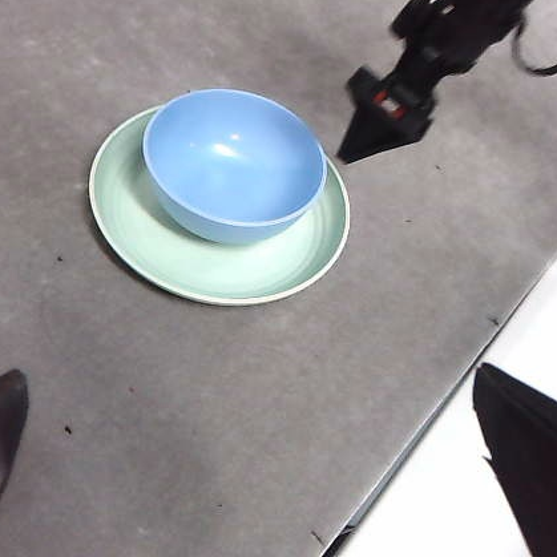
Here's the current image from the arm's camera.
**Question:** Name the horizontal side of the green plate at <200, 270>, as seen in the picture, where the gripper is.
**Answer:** Right

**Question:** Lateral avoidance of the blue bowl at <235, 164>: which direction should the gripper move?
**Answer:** Right

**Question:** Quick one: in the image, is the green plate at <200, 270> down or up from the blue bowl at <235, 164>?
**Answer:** Down

